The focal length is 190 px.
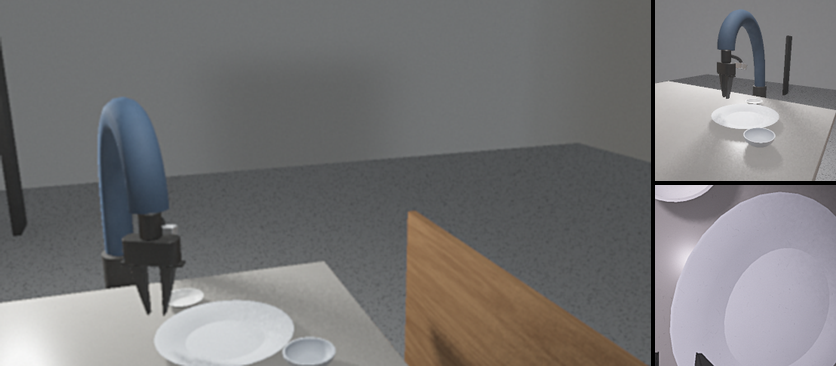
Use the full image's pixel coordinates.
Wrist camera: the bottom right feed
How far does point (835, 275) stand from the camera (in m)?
0.229

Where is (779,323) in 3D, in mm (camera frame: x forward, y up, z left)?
(210, -51, -41)

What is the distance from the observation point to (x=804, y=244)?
0.205 metres

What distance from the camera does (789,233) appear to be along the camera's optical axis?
0.633 ft

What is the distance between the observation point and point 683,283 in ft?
0.483

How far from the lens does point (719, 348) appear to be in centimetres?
18.3

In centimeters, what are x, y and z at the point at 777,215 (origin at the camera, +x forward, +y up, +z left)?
(17.8, 5.6, -3.4)

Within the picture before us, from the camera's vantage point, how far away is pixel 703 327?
168 millimetres

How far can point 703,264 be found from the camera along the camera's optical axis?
155 mm

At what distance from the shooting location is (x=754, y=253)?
18.3cm
